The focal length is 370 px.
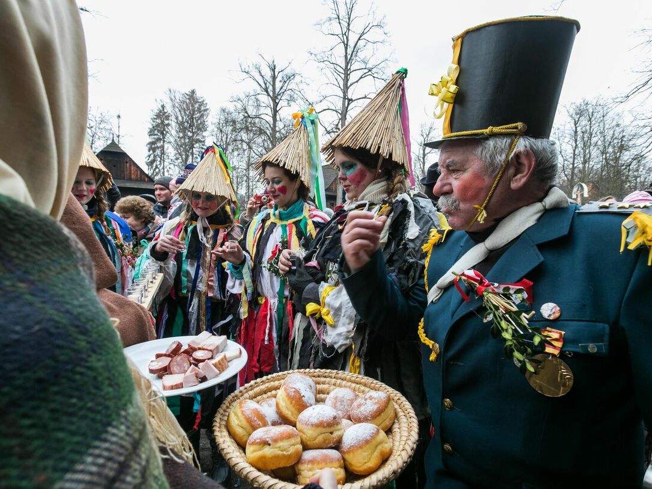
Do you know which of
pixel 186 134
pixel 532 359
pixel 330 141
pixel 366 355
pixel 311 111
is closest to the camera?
pixel 532 359

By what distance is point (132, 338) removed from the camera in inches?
63.2

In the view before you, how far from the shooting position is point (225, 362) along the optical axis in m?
1.99

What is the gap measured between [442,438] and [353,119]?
6.95 feet

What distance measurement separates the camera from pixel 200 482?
763 mm

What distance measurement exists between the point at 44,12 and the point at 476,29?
1.68m

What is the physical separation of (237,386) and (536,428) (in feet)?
9.90

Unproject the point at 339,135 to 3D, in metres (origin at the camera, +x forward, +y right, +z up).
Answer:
(2.77, 0.10, 0.82)

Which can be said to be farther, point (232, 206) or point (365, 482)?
point (232, 206)

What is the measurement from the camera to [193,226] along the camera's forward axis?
430 centimetres

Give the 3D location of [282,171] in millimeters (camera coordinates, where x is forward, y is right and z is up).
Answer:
(3938, -463, 785)

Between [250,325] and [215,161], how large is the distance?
6.51ft

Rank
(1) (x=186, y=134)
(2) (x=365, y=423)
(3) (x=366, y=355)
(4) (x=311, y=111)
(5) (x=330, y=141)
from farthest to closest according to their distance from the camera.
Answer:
(1) (x=186, y=134) > (4) (x=311, y=111) > (5) (x=330, y=141) > (3) (x=366, y=355) > (2) (x=365, y=423)

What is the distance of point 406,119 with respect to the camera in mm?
2740

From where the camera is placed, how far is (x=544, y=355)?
1.29 m

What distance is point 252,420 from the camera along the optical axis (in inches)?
61.4

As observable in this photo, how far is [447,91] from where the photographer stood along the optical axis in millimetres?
1763

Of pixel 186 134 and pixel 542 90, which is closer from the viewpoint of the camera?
pixel 542 90

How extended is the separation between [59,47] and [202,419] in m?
3.56

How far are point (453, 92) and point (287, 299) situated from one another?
2.55 meters

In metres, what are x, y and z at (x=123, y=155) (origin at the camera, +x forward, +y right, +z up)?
(27.40, -15.26, 6.69)

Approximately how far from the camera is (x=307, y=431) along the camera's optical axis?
5.09 feet

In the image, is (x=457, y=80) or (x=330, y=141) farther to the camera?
(x=330, y=141)
